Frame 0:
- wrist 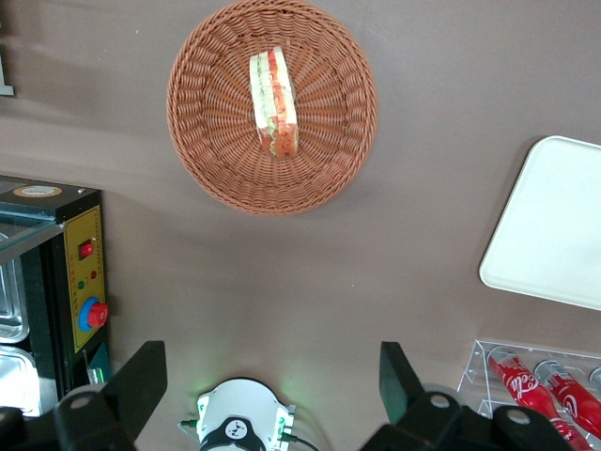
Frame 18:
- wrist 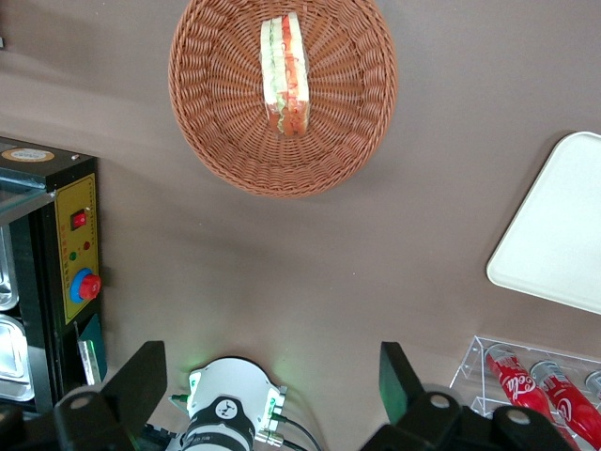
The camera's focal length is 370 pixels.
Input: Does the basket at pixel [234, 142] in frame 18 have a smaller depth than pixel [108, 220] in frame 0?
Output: Yes.
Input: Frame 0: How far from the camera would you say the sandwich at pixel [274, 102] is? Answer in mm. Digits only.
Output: 450
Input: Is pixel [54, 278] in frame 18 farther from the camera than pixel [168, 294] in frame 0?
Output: No.
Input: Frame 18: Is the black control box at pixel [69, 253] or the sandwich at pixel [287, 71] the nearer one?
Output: sandwich
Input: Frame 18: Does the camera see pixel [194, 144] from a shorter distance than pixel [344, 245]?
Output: Yes.
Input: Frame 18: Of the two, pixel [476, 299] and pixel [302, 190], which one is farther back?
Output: pixel [476, 299]
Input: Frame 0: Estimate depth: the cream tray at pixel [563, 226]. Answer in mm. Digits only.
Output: 600
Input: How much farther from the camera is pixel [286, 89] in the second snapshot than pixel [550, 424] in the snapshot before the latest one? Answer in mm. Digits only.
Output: 308
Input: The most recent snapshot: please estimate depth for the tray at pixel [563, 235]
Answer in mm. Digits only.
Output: 577
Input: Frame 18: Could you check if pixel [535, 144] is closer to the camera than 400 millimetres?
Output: No.
